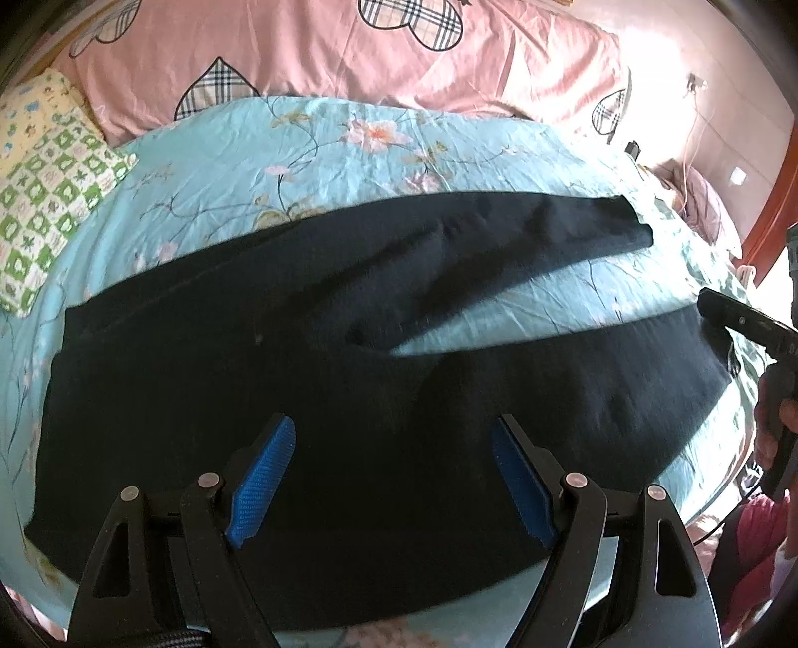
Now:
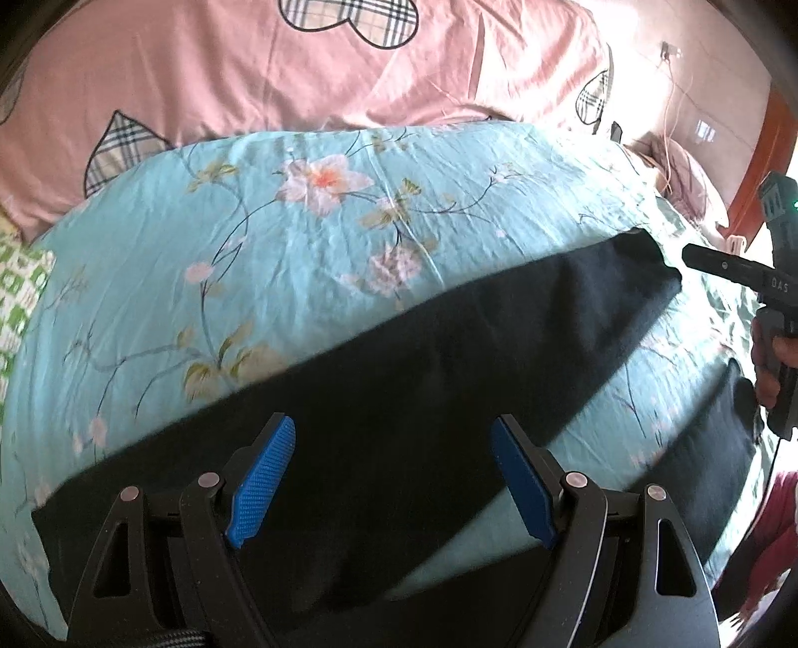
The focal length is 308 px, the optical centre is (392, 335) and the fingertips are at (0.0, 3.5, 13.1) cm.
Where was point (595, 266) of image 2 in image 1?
[572, 206]
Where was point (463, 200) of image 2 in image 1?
[477, 158]
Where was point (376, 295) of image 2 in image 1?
[405, 195]
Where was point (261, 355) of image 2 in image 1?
[319, 211]
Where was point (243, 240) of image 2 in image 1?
[312, 158]
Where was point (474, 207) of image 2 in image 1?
[484, 162]
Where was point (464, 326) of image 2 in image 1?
[463, 215]
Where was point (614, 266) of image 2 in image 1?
[589, 211]
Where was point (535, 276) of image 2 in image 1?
[521, 199]
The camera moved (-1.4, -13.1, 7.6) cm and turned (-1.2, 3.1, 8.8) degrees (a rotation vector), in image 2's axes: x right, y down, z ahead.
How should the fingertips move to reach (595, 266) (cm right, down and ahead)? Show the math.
In image 1: (572, 206)
Lens distortion: too large to triangulate
Depth by eye ≈ 24.0 cm
Right of the camera ≈ 19.2 cm
Down from the camera ≈ -6.5 cm
From the fingertips = (right, down, depth) - fingertips = (19.2, -6.5, 24.0) - (0.0, 3.5, 13.1) = (19.2, -10.0, 10.9) cm
Between the fingers? no
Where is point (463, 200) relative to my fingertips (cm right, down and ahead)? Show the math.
In image 1: (477, 158)
Lens distortion: too large to triangulate
Depth by eye ≈ 29.6 cm
Right of the camera ≈ 7.5 cm
Down from the camera ≈ -14.2 cm
From the fingertips = (right, down, depth) - fingertips = (7.5, -14.2, 29.6) - (0.0, 3.5, 13.1) = (7.5, -17.7, 16.5) cm
Between the fingers? no
